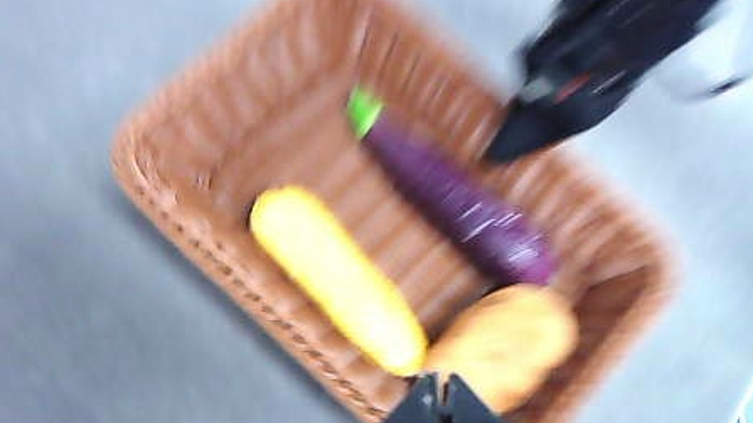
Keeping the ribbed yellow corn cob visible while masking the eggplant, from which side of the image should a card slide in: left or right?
right
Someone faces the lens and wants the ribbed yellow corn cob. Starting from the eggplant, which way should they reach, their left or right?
right
